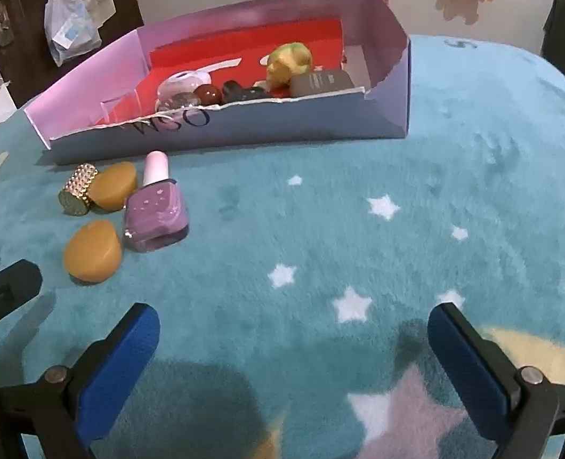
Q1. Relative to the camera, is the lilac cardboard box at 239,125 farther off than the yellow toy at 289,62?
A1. no

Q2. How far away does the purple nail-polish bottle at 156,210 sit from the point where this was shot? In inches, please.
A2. 6.4 inches

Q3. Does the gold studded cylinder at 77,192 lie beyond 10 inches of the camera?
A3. no

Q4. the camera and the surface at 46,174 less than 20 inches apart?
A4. yes

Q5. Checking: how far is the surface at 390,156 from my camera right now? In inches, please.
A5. 7.4 inches

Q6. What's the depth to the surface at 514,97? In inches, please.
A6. 8.6 inches

